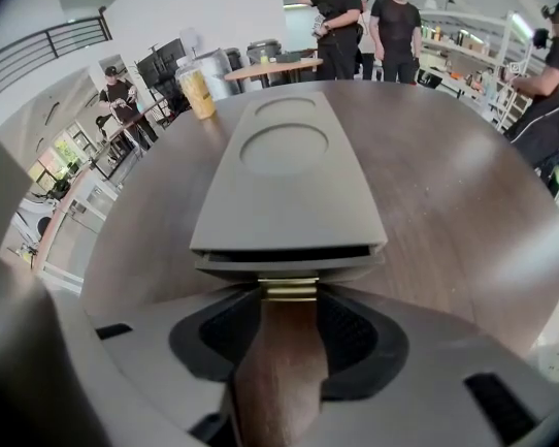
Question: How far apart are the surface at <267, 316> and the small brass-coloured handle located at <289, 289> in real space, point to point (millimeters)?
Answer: about 42 mm

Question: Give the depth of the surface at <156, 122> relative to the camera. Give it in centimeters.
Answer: about 278.6 cm

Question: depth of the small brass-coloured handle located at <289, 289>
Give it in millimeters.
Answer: about 108 mm

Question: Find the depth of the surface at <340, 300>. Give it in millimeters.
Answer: about 84 mm

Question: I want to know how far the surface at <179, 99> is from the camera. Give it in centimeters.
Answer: about 237.7 cm

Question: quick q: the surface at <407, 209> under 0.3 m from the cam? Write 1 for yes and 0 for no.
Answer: 1

